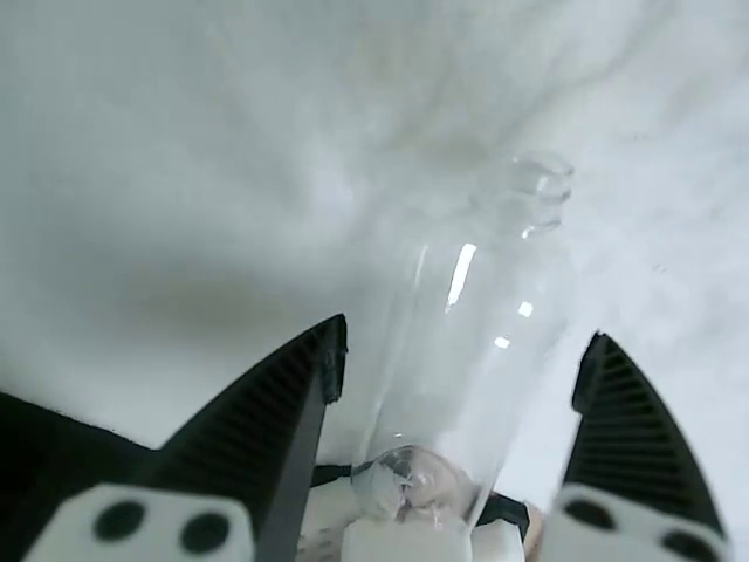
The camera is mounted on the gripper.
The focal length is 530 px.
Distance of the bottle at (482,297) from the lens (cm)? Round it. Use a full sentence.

The bottle at (482,297) is at a depth of 16 centimeters.

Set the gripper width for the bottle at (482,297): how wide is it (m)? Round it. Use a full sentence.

The real width of the bottle at (482,297) is roughly 0.05 meters.

